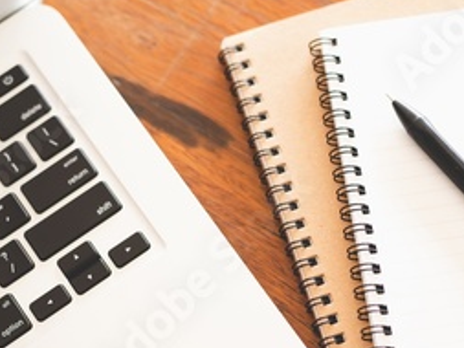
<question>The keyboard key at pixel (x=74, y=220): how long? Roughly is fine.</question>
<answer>The maximum extent of the keyboard key at pixel (x=74, y=220) is roughly 4 cm.</answer>
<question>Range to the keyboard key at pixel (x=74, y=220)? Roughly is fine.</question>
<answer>Measured from the camera, the keyboard key at pixel (x=74, y=220) is 52 cm away.</answer>
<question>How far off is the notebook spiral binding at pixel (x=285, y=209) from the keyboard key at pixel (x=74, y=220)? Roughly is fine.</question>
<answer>A straight line from the keyboard key at pixel (x=74, y=220) to the notebook spiral binding at pixel (x=285, y=209) would be 9 cm long.</answer>
